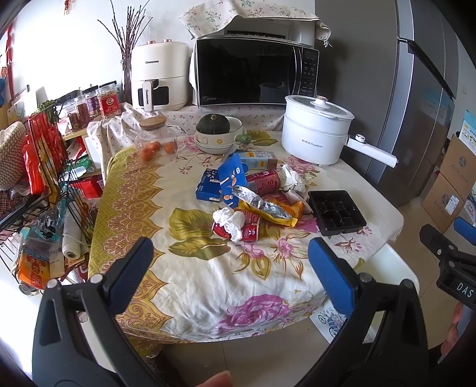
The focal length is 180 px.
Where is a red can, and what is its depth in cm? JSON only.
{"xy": [265, 182], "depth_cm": 39.0}
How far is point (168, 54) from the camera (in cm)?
50.3
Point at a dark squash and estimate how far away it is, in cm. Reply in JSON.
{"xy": [212, 124], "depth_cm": 51.7}
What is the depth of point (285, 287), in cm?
25.6
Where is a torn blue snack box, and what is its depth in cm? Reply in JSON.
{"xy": [207, 191], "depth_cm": 39.8}
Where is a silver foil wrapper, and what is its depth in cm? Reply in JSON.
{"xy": [243, 194], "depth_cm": 31.9}
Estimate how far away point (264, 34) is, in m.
0.493
